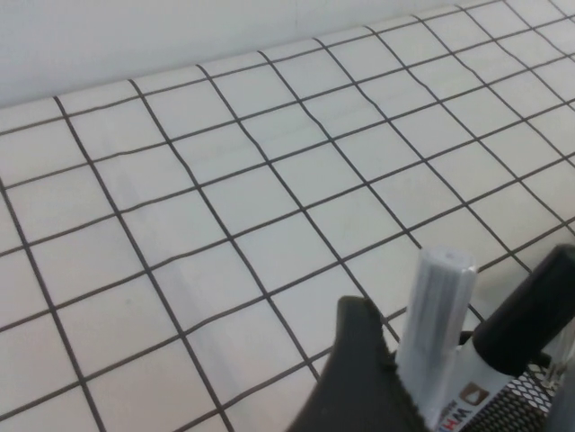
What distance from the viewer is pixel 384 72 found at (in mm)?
399

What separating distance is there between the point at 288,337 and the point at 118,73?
0.210 meters

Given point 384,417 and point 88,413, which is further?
point 88,413

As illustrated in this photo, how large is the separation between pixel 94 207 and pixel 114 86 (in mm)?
96

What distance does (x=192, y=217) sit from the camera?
30.5 centimetres

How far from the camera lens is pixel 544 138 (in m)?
0.381

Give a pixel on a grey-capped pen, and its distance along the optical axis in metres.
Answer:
(437, 316), 0.135 metres

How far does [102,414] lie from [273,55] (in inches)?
10.43

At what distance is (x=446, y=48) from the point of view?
1.398 feet

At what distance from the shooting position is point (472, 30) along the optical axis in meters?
0.445

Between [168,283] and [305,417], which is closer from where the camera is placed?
[305,417]

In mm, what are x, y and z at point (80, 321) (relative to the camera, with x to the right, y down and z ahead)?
(-96, 47, 262)

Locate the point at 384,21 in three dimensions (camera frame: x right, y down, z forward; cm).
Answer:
(8.1, -16.0, 43.5)

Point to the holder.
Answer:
(526, 400)

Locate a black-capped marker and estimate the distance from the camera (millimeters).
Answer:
(531, 316), 148 millimeters

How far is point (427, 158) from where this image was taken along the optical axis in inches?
13.89

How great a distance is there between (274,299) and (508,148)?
201 mm

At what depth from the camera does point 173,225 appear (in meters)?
0.300

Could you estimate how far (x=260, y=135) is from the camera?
34.6cm

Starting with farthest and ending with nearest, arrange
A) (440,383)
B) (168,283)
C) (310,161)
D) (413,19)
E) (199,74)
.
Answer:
(413,19) > (199,74) > (310,161) > (168,283) > (440,383)
